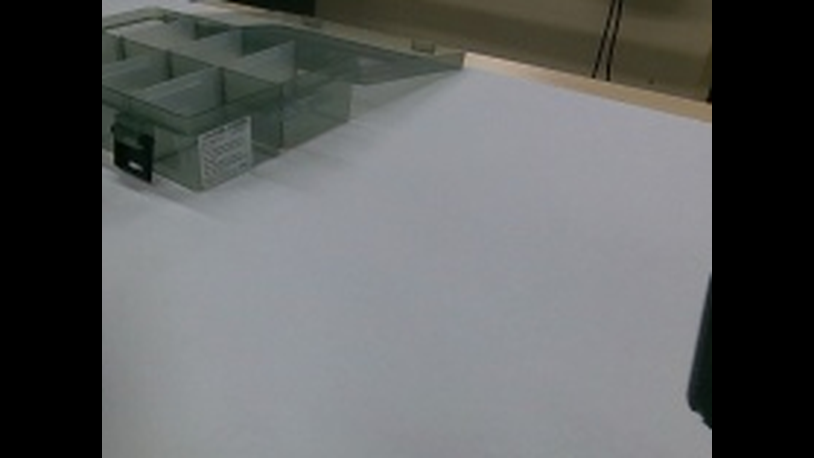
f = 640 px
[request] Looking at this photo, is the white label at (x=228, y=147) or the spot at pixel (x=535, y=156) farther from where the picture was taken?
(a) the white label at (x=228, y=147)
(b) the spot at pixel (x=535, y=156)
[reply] b
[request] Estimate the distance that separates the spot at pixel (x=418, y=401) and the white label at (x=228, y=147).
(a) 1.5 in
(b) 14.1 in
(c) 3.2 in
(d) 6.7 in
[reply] d
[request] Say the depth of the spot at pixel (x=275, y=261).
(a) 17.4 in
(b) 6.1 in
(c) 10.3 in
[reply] c
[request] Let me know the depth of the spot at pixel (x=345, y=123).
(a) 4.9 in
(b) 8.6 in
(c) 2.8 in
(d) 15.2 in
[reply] d
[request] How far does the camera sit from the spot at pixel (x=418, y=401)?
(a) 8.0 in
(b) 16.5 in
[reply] a
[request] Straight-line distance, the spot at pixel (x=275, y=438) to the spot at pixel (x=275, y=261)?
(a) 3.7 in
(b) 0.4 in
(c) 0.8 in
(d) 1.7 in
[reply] a
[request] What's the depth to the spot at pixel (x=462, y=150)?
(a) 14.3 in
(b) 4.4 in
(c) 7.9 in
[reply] a
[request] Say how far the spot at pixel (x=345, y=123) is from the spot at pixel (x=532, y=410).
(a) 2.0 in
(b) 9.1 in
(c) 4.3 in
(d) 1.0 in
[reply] b
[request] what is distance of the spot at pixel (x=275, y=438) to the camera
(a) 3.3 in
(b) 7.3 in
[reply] b
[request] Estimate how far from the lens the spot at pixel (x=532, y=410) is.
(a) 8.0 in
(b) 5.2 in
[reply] a
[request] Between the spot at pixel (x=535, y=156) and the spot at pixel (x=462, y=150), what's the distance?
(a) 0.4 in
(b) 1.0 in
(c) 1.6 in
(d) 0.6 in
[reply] c
